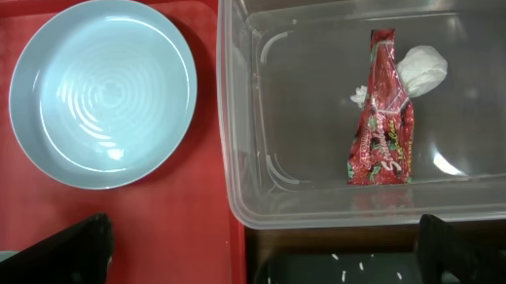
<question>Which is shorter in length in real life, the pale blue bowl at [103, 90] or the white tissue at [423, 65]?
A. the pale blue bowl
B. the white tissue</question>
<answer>B. the white tissue</answer>
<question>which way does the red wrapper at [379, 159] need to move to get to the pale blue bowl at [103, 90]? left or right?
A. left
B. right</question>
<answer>A. left</answer>
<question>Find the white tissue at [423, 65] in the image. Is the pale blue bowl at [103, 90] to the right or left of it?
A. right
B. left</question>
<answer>B. left</answer>
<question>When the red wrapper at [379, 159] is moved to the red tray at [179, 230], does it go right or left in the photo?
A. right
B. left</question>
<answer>B. left</answer>
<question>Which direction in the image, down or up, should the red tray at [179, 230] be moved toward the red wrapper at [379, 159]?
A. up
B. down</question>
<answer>A. up</answer>
